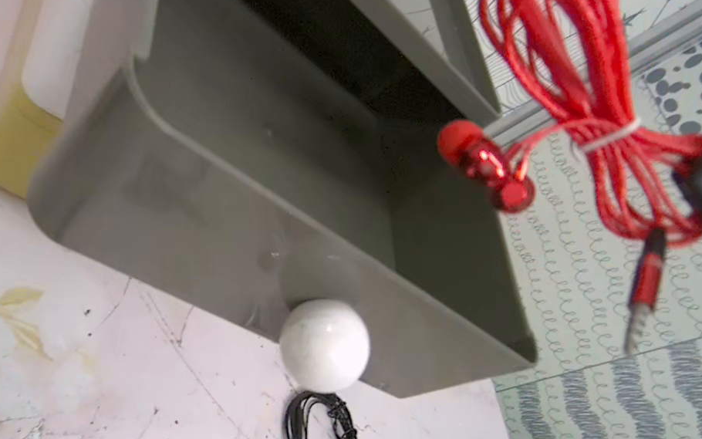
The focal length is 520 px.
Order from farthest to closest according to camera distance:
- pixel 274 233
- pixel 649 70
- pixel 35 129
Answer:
pixel 649 70 → pixel 35 129 → pixel 274 233

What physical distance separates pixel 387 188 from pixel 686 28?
0.638m

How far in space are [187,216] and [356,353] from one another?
0.069 meters

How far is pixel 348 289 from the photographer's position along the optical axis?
0.171m

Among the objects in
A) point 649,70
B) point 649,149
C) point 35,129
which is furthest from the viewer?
point 649,70

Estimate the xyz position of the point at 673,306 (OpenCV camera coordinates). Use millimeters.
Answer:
(355, 102, 738)

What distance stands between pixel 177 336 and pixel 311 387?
0.662 ft

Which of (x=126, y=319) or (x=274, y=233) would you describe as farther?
(x=126, y=319)

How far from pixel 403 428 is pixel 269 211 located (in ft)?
1.434

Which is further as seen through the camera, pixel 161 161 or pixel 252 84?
pixel 252 84

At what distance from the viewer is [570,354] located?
0.777 meters

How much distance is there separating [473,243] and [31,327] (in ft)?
0.775

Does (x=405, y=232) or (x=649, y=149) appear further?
(x=405, y=232)

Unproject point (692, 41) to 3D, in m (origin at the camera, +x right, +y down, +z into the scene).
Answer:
(0.392, -0.195, 0.822)

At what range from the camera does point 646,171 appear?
182mm

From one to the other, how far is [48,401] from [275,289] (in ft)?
0.568

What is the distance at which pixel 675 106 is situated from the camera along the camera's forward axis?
81.0 centimetres

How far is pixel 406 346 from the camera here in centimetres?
20.8

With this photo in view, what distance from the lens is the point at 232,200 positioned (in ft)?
0.433

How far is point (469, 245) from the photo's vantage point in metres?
0.278

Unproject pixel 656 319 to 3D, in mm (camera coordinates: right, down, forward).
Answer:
(341, 117, 741)

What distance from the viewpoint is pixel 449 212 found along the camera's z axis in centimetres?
29.2

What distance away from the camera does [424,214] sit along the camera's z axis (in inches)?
11.84
